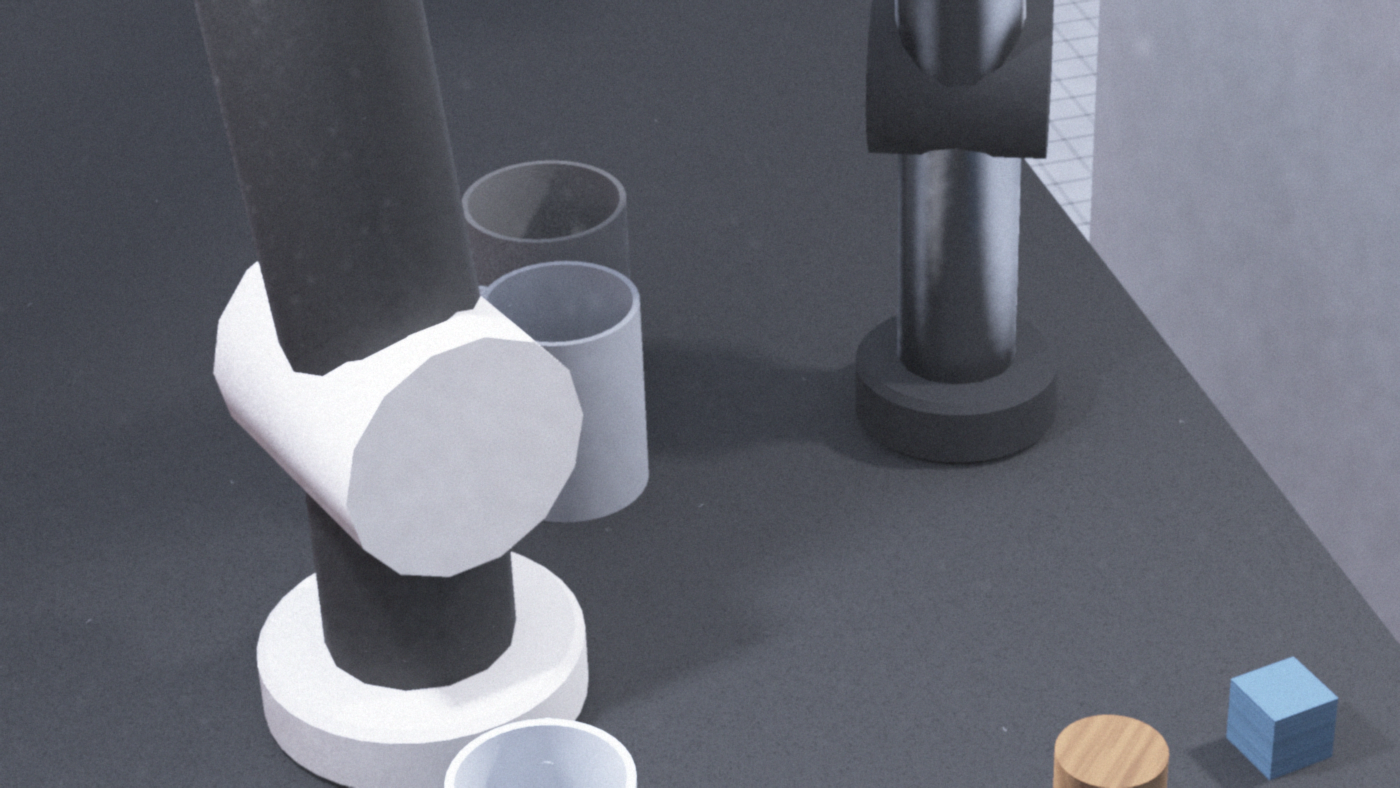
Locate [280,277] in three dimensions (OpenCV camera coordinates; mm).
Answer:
(-162, -45, 1185)

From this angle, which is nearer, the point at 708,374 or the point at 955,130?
the point at 955,130

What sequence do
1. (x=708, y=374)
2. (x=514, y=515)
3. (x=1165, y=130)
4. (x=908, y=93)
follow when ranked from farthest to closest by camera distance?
(x=1165, y=130) > (x=708, y=374) > (x=908, y=93) > (x=514, y=515)

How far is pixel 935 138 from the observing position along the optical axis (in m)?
1.391

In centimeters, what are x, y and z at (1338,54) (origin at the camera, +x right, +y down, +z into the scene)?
(41.3, -22.0, 199.0)

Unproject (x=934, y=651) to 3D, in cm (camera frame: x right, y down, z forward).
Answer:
(10.3, 11.3, 135.4)

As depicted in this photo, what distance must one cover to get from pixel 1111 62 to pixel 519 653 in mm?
1212

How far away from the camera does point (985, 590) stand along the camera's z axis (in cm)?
139.0

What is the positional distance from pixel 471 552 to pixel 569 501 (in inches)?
8.02

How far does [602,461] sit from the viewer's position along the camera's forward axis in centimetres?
143.1

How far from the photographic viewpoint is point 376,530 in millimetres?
1204

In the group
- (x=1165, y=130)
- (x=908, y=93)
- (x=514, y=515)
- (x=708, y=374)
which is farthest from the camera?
(x=1165, y=130)

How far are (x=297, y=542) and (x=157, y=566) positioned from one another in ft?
0.214

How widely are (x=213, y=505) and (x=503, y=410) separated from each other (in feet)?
0.984

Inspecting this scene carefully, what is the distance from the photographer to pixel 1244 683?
1.279m

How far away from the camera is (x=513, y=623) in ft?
4.320

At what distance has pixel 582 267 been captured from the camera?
4.758ft

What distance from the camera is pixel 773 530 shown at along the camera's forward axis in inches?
56.46

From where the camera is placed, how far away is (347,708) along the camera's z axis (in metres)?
1.279

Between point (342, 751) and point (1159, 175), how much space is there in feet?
3.974

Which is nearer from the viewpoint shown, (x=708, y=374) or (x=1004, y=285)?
(x=1004, y=285)

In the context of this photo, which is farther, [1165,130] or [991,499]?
[1165,130]

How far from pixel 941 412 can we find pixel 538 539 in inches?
7.87
